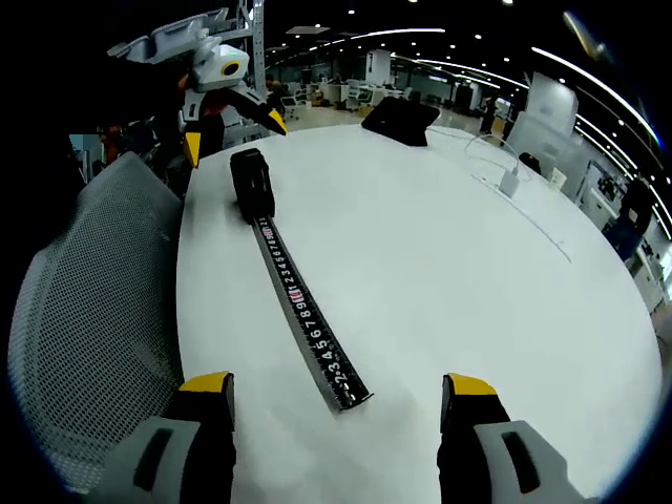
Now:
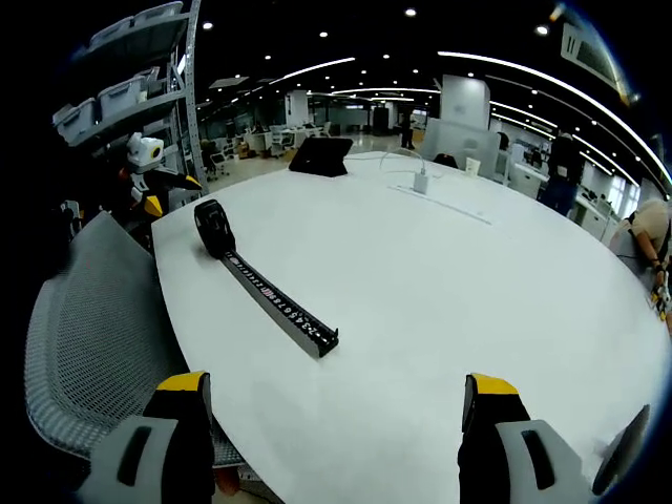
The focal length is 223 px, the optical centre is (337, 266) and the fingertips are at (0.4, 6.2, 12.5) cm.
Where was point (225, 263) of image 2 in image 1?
[256, 231]
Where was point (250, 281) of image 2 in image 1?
[275, 266]
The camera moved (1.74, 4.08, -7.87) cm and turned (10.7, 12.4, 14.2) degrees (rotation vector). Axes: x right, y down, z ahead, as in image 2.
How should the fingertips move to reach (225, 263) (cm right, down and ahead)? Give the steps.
Same point in image 1: (256, 231)
Lens distortion: small
Without the rotation = (256, 231) rotated by (-10.7, -12.4, -14.2) degrees = (195, 301)
Disparity in y = 301 − 263 = 38 px
Pixels from centre = 301 − 266 = 35 px
Depth = (focal length × move down − pixels from centre × move ahead) ÷ disparity = (223 × 4.08 − 35 × (-7.87)) ÷ 38 = (909.84 − (-275.45)) ÷ 38 = 1185.29 ÷ 38 = 31.2 cm
Right of the camera ≈ -17.4 cm
Down from the camera ≈ -0.5 cm
From the fingertips = (right, down, depth) − fingertips = (-17.4, -0.5, 31.2) − (0.4, 6.2, 12.5) = (-17.8, -6.7, 18.7) cm
Between the fingers? no
